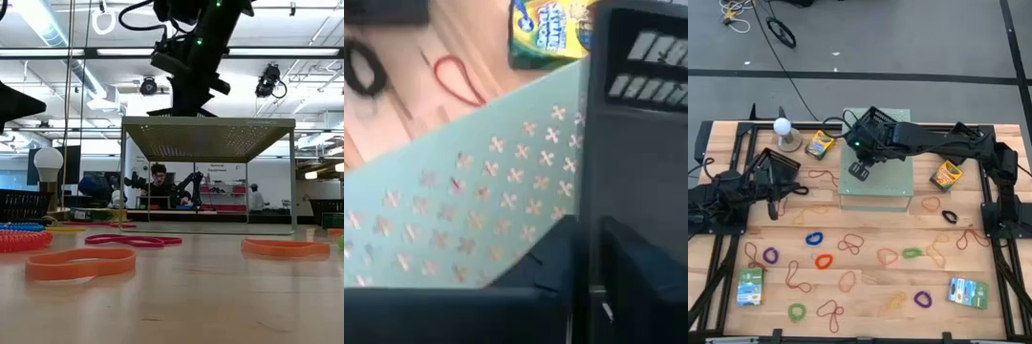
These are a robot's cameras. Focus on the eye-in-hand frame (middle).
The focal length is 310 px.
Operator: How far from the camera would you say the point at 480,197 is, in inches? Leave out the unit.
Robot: 5.1
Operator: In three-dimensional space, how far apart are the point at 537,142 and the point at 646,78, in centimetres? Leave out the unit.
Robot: 5.4
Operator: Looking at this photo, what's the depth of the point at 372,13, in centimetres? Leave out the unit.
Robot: 31.2
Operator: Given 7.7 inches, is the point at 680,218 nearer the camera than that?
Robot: Yes
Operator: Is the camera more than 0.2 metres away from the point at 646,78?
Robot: No
